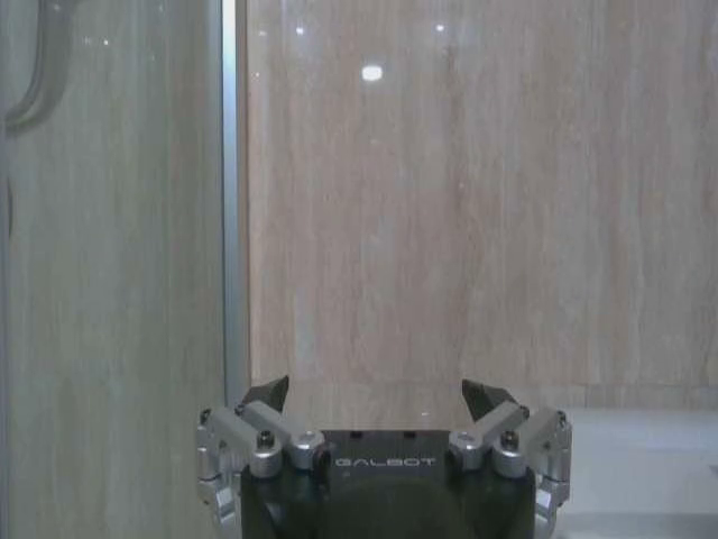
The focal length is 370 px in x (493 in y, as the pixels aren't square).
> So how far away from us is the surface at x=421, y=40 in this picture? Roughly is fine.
67 cm
